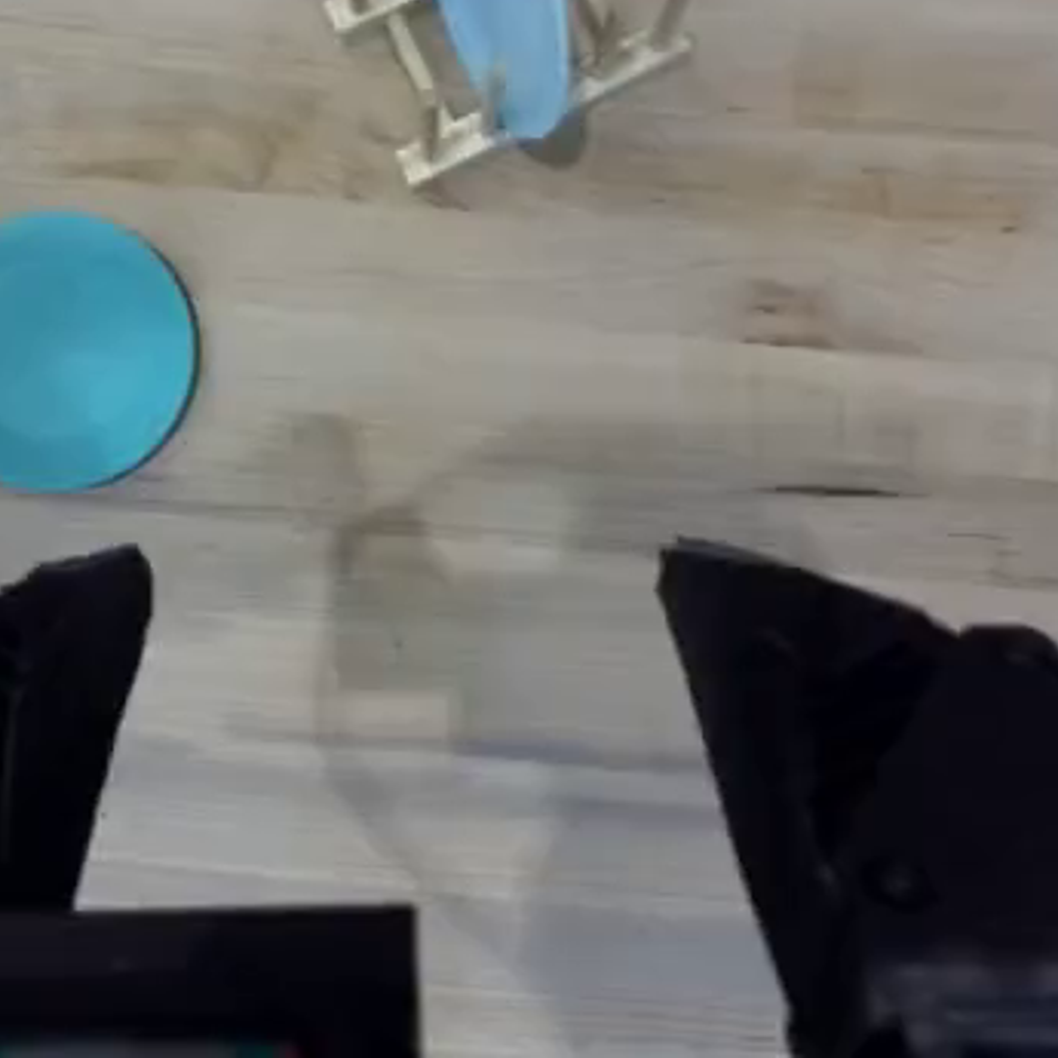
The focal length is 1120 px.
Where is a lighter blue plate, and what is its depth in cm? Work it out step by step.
Location: (59, 335)
Edges: (58, 213), (58, 489)
Size in pixels = 489 − 213 = 276 px
Actual size ≈ 11.4 cm
Distance = focal length × actual size ÷ size in pixels = 1120 × 11.4 ÷ 276 = 46.3 cm
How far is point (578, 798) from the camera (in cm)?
46.1
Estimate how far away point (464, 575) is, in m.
0.463
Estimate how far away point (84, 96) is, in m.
0.468
